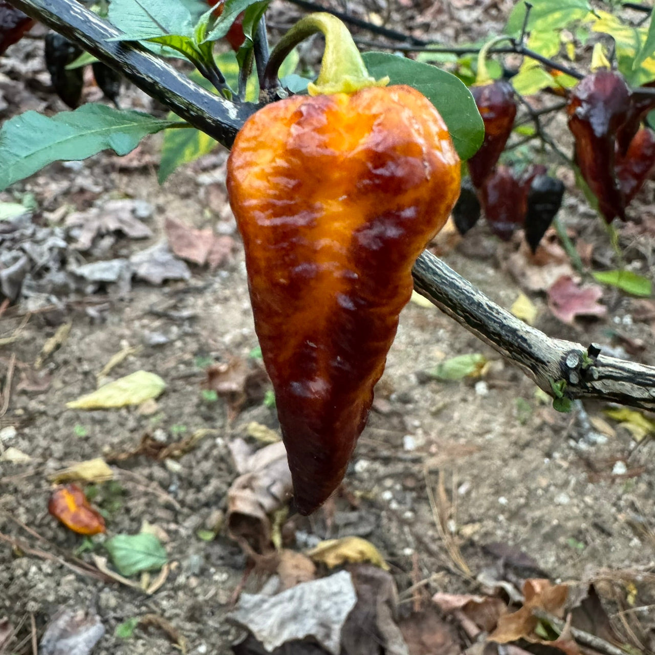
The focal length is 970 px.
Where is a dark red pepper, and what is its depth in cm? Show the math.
Position in the image: (601, 135)
Opposite edges: (596, 72), (608, 222)
Apparent size = √((608 − 596)² + (222 − 72)²) = 150 px
True size ≈ 4.8 cm
Depth = focal length × true size ÷ apparent size = 970 × 4.8 ÷ 150 = 31.0 cm
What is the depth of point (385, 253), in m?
0.173
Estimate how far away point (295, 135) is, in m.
0.173
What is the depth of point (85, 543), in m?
0.330
